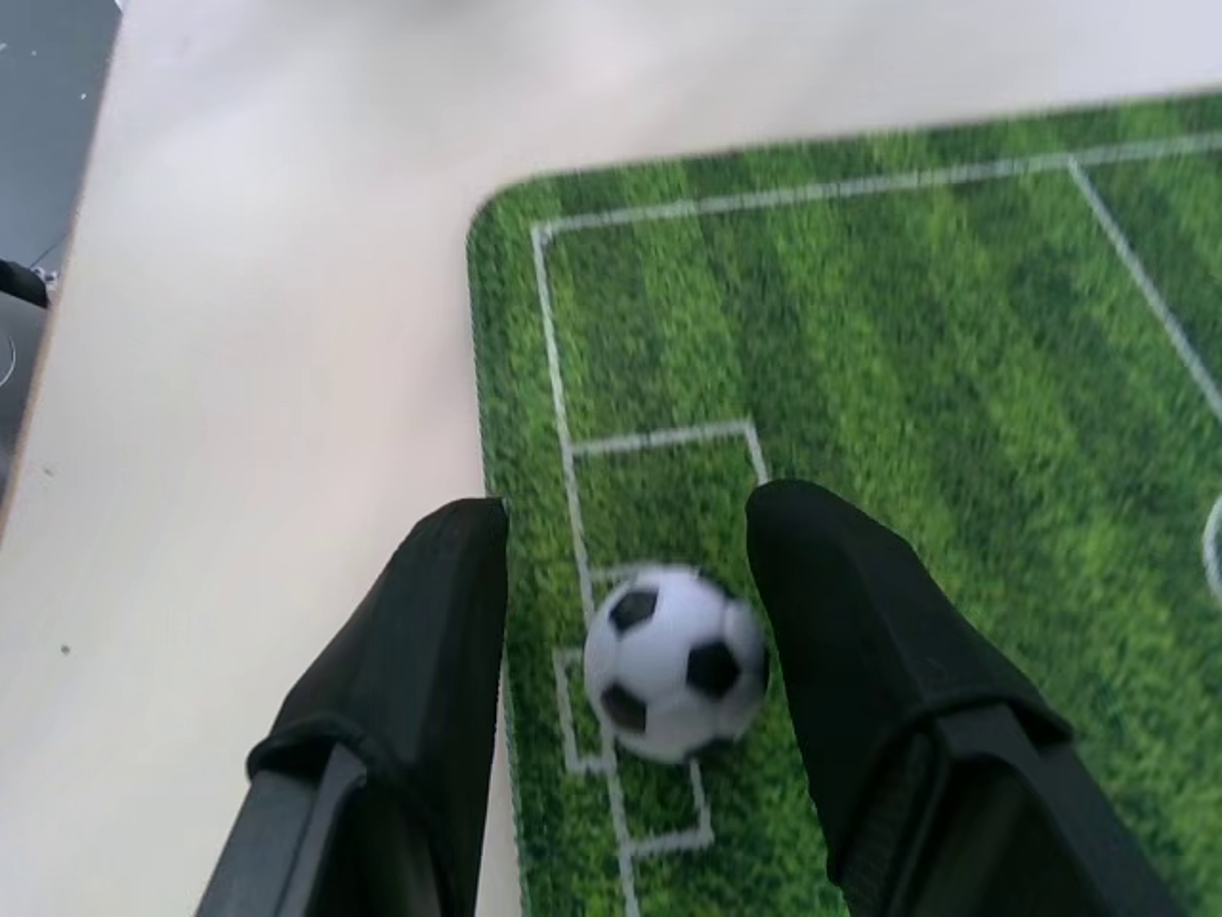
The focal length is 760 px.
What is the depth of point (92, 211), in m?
0.155
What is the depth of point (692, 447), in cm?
12.2
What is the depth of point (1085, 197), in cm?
14.2
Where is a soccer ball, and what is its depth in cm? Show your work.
Location: (673, 660)
Endpoints: (593, 612), (753, 721)
Size in the image = sqrt((753 - 593)^2 + (721 - 612)^2) = 194 px
Physical size: about 2.4 cm
Depth = focal length * physical size / size in the image = 760 * 2.4 / 194 = 9.4 cm
